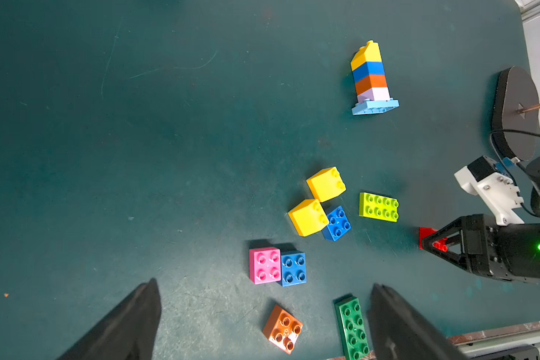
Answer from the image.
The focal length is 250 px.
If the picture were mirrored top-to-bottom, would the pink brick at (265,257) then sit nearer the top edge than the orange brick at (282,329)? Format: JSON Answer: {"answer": "no"}
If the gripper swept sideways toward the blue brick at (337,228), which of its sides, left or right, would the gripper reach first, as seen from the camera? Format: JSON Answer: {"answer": "left"}
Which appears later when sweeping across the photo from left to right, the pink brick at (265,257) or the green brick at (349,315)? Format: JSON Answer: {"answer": "the green brick"}
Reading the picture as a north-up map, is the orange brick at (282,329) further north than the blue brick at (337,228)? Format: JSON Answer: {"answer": "no"}
